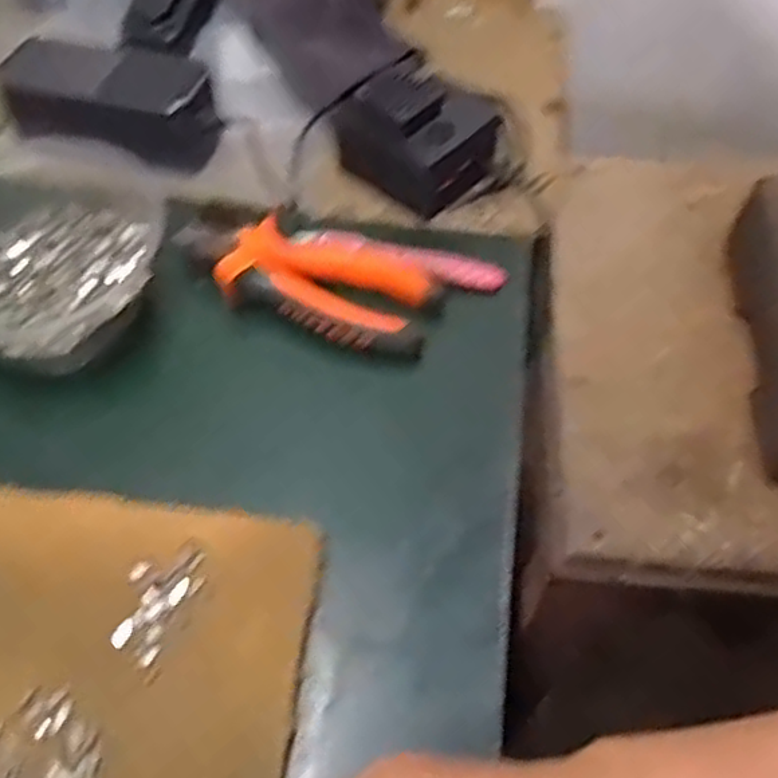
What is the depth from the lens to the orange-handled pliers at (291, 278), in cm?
47.0
